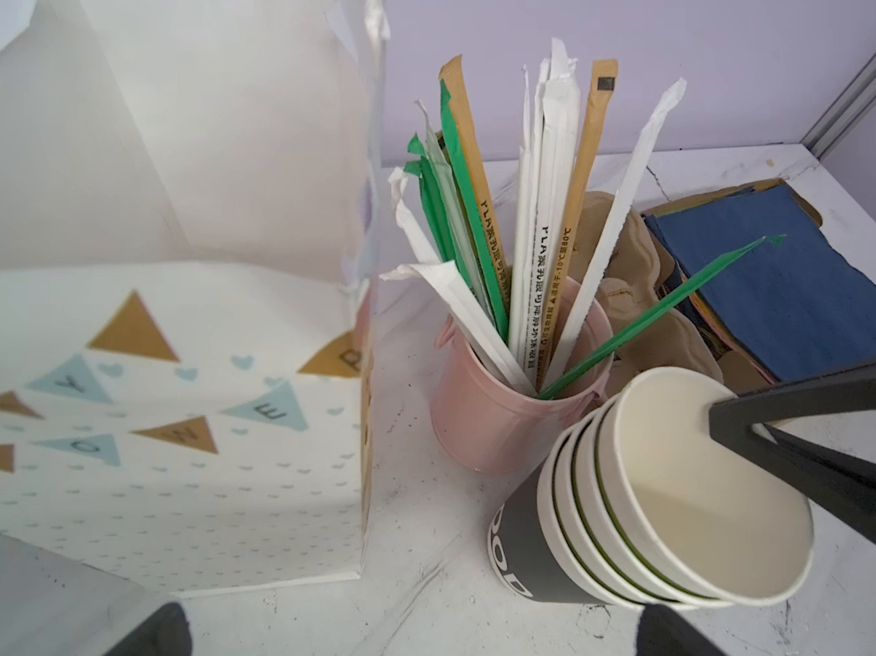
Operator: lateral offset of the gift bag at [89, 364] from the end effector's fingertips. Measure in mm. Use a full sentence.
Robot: Relative to the jaws, the side-to-side position of the gift bag at [89, 364] is 51 millimetres left.
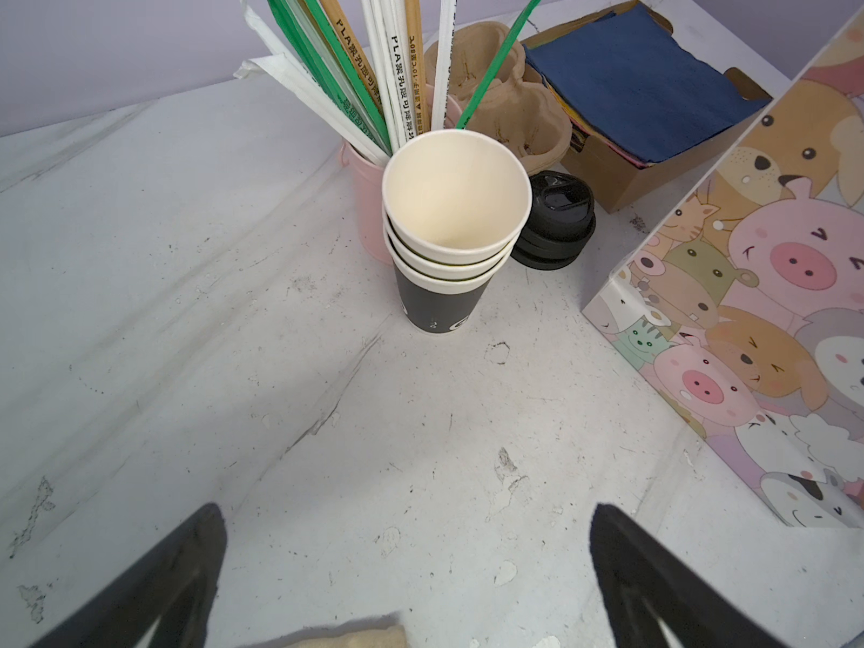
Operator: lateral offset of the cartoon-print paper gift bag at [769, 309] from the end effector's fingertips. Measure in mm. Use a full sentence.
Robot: Relative to the jaws, the side-to-side position of the cartoon-print paper gift bag is 200 millimetres right.
